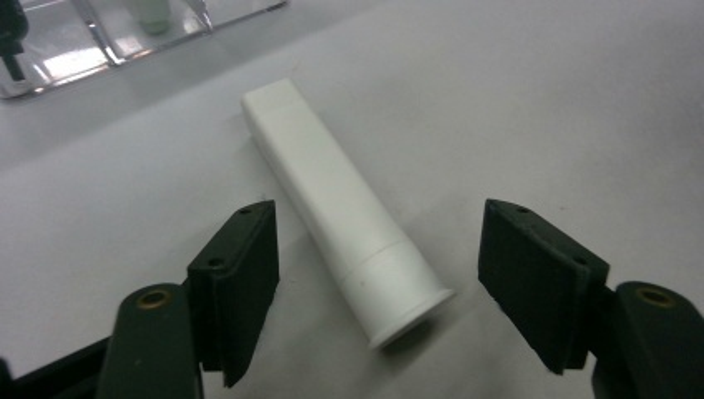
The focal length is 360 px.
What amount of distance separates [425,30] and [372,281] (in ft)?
0.44

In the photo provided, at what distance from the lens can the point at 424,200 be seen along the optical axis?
12.8cm

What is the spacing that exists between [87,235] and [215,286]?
0.265 feet

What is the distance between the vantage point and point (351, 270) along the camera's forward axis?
0.09 meters

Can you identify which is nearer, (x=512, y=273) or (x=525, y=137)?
(x=512, y=273)

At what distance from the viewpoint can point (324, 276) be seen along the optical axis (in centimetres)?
11.3

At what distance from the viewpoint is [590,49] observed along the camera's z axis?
174 millimetres

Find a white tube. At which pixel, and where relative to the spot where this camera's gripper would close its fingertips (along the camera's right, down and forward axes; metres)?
(337, 203), offset (-0.013, -0.006, -0.013)

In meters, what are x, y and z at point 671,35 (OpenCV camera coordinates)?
(0.162, -0.083, 0.182)

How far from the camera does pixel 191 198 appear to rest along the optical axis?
123mm

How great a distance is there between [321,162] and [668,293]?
0.271 ft

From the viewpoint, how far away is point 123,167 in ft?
0.42

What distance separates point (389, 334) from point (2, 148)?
14.8 centimetres

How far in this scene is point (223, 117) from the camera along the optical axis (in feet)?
0.46

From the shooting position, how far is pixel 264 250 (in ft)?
0.28

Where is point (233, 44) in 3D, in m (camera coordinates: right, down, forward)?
(-0.053, -0.069, 0.160)

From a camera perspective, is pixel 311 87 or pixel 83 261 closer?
pixel 83 261

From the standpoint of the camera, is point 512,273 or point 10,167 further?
point 10,167
